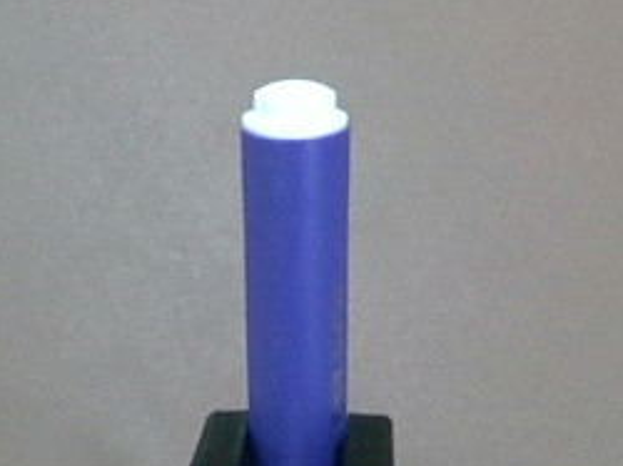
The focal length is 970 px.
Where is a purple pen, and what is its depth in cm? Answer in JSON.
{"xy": [295, 130], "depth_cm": 13.4}
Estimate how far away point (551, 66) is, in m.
0.366
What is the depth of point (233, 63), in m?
0.343
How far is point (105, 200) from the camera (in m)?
0.315
